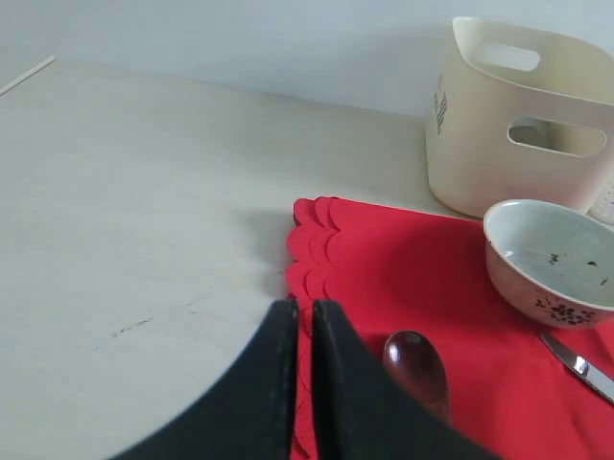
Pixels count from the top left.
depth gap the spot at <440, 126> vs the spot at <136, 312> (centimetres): 16.7
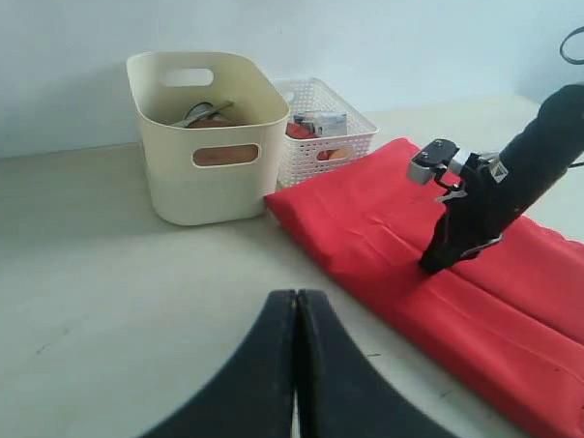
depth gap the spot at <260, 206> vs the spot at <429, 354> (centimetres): 14.4
